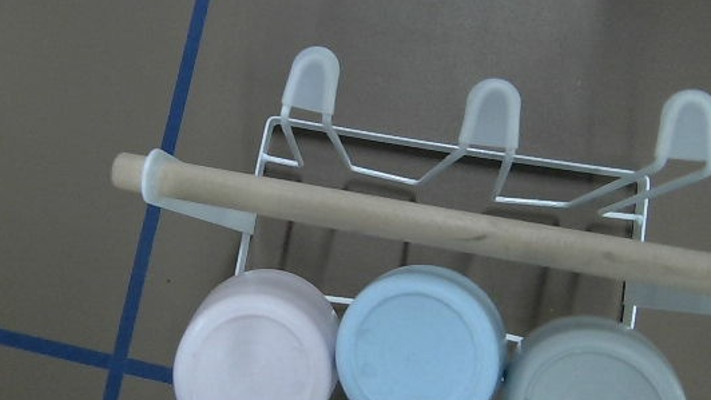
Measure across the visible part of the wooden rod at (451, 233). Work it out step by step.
Physical size ≈ 1.3 cm
Opposite edges: (449, 248), (455, 210)
Size in pixels = √((455 − 449)² + (248 − 210)²) = 38 px
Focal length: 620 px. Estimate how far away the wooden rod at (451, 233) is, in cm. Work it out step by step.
Depth = focal length × physical size / size in pixels = 620 × 1.3 / 38 = 21.2 cm
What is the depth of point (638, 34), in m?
0.377
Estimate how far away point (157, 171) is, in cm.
21.8
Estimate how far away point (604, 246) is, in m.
0.196
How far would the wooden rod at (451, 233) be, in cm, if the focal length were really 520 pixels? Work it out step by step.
Depth = focal length × physical size / size in pixels = 520 × 1.3 / 38 = 17.8 cm
